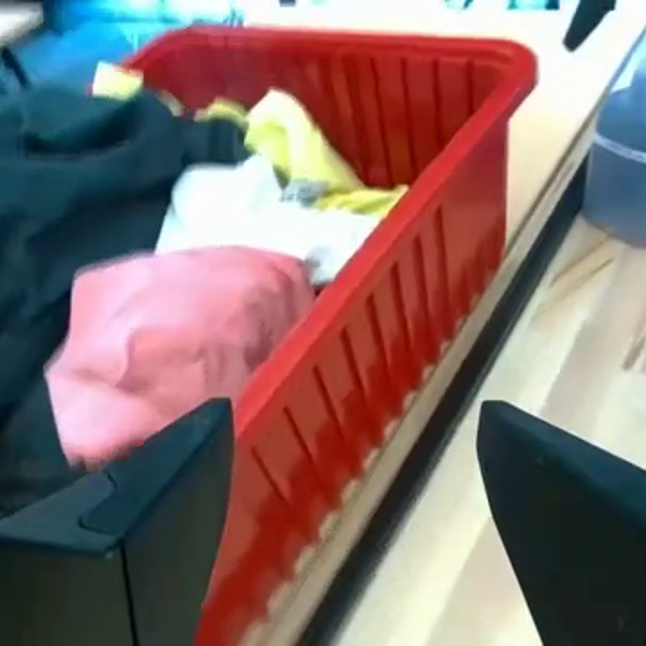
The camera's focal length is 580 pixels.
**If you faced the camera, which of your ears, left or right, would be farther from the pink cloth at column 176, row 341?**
left

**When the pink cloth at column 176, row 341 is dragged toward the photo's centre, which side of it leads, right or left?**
right

